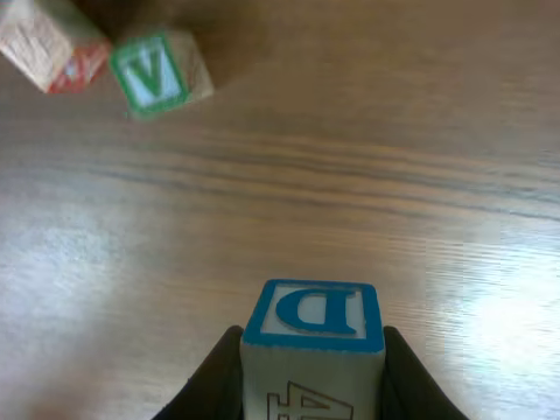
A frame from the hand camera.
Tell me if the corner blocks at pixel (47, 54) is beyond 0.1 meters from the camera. Yes
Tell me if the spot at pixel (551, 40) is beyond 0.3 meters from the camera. No
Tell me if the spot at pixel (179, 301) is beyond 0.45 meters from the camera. No
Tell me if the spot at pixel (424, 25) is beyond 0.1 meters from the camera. Yes
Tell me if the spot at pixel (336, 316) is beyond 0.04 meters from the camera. Yes
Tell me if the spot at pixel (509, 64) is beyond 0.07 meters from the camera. Yes
